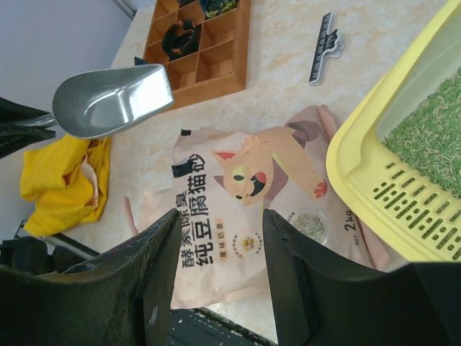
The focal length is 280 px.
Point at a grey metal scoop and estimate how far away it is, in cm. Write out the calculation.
Location: (98, 104)
Endpoints: (83, 72), (101, 136)
Apparent span = √((101 - 83)² + (136 - 72)²) = 66 px
Actual span ≈ 8.1 cm
Depth = focal length × actual span / apparent span = 280 × 8.1 / 66 = 34.4 cm
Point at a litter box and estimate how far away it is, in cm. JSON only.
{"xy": [408, 210], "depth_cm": 26.7}
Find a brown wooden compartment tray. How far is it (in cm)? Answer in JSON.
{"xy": [205, 75], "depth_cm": 58.7}
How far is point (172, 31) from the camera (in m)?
0.613
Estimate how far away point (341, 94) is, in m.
0.445
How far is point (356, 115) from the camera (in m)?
0.330
